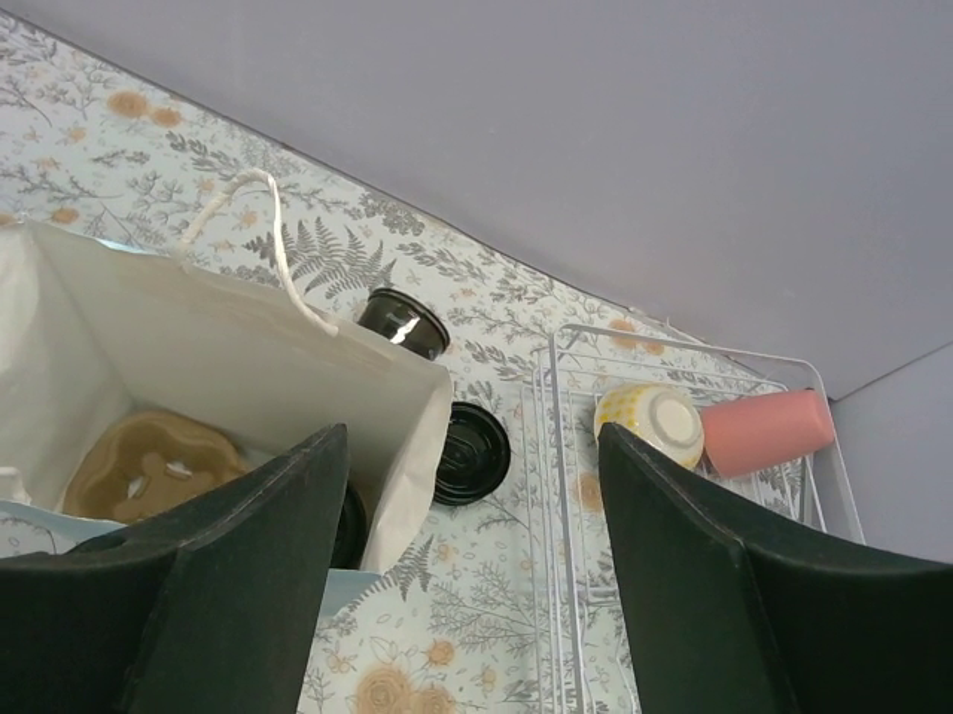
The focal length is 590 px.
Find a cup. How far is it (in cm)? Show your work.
Location: (760, 432)
Endpoints: (706, 445), (830, 414)
Apparent span = sqrt((830 - 706)**2 + (445 - 414)**2) = 128 px
True span ~ 11.7 cm
Distance = focal length * true span / apparent span = 590 * 11.7 / 128 = 53.9 cm
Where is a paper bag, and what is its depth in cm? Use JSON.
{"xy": [113, 330], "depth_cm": 34.2}
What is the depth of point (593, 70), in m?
0.51
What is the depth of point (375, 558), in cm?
25.5
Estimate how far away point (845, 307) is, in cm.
63.2
